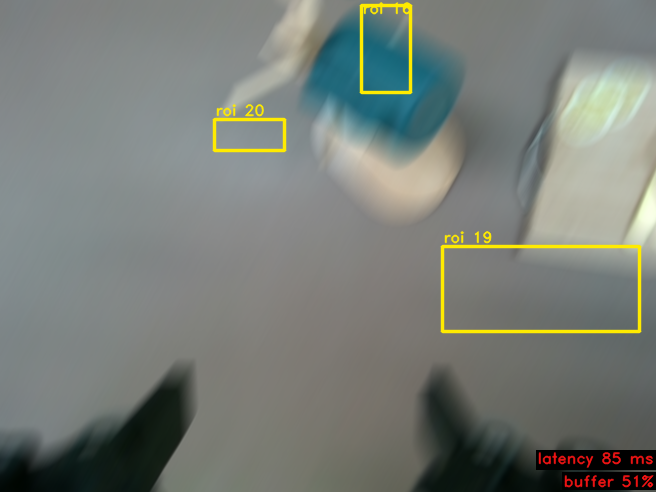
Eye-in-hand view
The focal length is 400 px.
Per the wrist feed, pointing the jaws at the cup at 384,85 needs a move up.
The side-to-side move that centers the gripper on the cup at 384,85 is 4.9 centimetres to the right.
